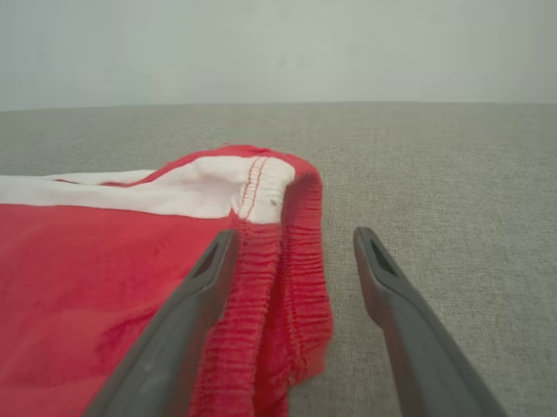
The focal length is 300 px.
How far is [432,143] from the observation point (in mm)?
233

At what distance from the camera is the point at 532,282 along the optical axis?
0.426 feet

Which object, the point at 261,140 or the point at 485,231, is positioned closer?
the point at 485,231

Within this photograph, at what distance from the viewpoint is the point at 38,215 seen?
18.7 centimetres

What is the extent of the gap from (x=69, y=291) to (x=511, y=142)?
0.317 meters

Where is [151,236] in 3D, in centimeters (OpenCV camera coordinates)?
(-6.8, 1.5, 16.4)

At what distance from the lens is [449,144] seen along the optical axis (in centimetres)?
22.8

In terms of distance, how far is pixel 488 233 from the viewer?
6.13 inches

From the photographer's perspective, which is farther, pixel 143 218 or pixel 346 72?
pixel 346 72

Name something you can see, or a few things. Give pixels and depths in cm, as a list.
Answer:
- folded shorts (40, 279): 15.5 cm

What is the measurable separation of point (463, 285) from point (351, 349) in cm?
6.6

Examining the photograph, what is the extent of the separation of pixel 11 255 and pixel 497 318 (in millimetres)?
250

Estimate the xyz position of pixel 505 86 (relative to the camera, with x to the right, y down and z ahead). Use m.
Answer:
(0.333, -0.182, 0.406)

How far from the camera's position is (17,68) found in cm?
57.6

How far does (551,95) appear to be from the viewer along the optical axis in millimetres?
395

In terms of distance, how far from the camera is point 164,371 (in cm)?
6.1

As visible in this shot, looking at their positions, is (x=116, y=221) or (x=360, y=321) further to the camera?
(x=116, y=221)

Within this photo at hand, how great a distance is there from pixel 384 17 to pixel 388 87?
9.3 cm
